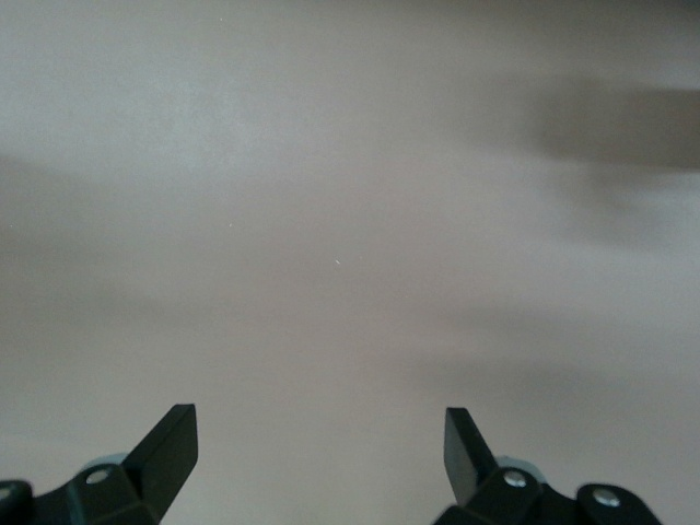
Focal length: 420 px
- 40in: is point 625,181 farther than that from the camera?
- no
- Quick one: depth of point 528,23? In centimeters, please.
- 50.4cm
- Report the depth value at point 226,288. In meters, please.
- 0.575m
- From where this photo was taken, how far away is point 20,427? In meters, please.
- 0.624m
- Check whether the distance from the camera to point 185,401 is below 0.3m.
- no
